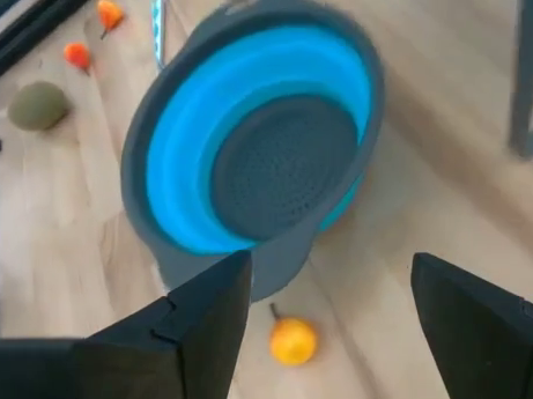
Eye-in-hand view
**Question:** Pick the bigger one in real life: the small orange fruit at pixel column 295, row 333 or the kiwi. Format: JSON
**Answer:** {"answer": "kiwi"}

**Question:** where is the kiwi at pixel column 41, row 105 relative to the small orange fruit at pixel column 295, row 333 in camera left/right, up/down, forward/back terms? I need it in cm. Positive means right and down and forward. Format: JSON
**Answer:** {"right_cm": -32.1, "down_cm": -20.4, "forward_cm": 22.3}

